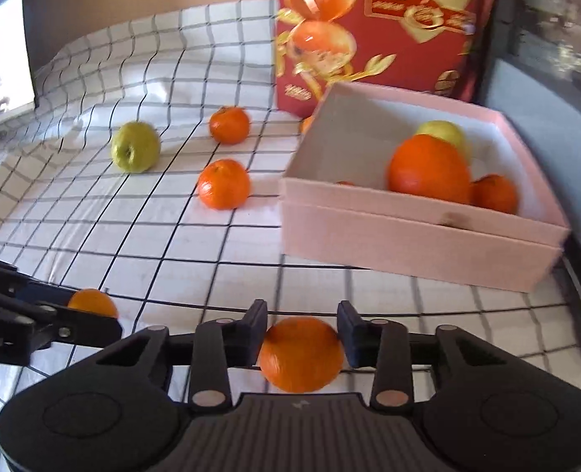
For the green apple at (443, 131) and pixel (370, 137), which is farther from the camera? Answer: pixel (370, 137)
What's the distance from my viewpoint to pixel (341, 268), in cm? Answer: approximately 21.7cm
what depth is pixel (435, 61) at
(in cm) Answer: approximately 27.2cm
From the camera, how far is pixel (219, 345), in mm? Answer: approximately 80mm
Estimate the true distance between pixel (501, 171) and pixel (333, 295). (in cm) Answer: approximately 22.5cm
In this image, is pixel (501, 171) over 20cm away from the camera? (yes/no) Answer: yes
